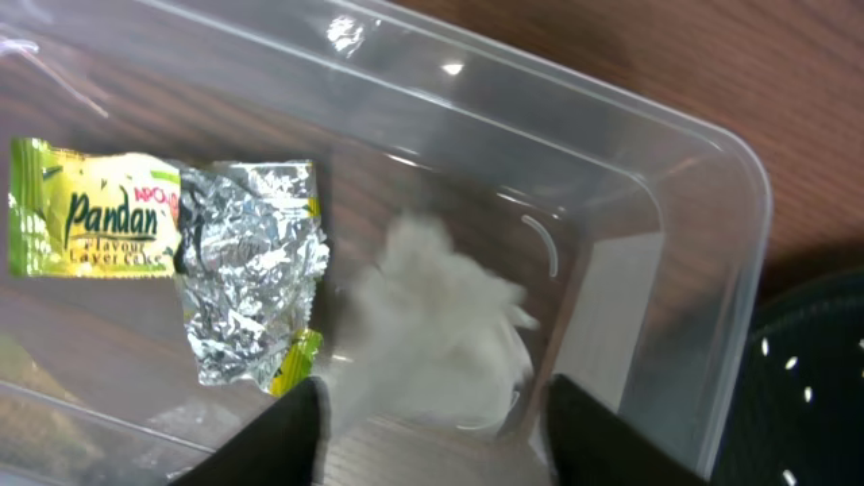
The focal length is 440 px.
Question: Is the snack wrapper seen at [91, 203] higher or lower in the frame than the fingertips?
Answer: The snack wrapper seen at [91, 203] is higher in the frame.

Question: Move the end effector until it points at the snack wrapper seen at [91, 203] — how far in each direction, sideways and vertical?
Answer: 5.2 inches to the left and 0.5 inches up.

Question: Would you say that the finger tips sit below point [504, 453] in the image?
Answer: No.

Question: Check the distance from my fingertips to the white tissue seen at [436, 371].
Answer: approx 4.1 inches

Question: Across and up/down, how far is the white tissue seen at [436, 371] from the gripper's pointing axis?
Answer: You'd move 0.1 inches to the right and 2.6 inches down.

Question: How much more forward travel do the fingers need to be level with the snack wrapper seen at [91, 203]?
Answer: Close to 3.4 inches.

